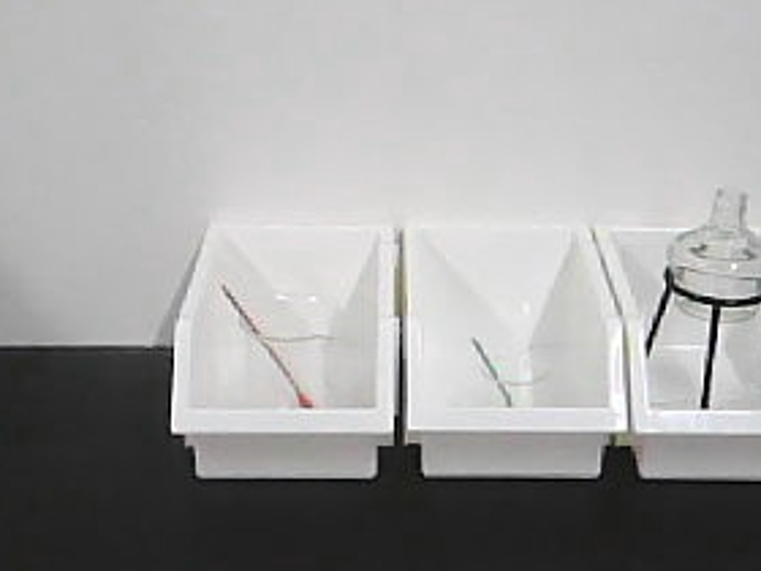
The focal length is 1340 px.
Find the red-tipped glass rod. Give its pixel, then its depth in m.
(300, 392), 1.063 m
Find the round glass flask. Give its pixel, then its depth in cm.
(724, 273), 96.7 cm
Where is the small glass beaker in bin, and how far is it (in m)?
(297, 319), 1.114 m
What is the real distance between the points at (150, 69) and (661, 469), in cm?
49.7
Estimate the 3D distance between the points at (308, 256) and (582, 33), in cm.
28.4
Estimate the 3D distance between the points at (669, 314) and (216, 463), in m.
0.404
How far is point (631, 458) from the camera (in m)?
0.967
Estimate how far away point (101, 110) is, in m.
1.062
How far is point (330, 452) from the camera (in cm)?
94.5
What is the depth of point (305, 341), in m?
1.114
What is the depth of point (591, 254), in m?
1.076
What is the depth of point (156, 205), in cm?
109.9
